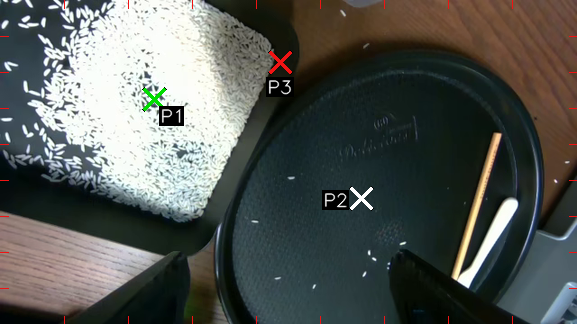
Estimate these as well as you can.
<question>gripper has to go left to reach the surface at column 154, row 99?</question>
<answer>Yep.</answer>
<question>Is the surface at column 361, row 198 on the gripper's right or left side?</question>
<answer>Right.</answer>
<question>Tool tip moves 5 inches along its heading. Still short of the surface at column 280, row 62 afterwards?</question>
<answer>Yep.</answer>
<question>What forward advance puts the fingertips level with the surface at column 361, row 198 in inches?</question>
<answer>About 7 inches.</answer>
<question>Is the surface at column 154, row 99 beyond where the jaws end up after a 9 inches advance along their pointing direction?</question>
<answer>Nope.</answer>
